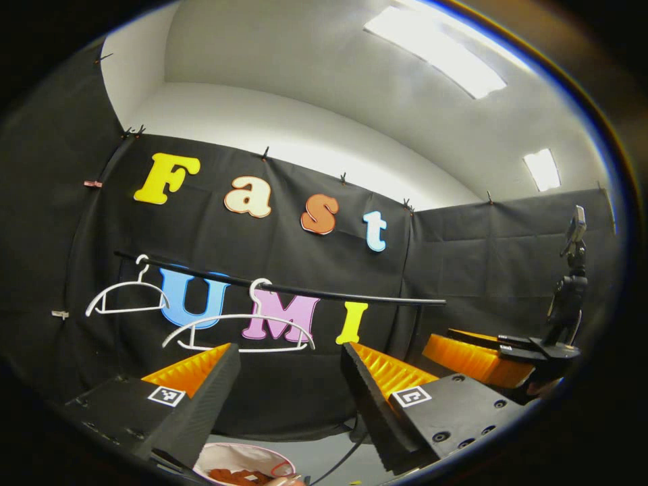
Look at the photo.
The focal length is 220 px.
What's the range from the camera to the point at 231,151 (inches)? roughly 40.7 inches
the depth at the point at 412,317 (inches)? roughly 44.9 inches
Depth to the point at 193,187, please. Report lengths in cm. roughly 87.8 centimetres
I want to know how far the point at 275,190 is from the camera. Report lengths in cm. roughly 106.7 centimetres
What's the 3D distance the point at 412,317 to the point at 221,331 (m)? roughly 1.034 metres
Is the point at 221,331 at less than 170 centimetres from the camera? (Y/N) Y
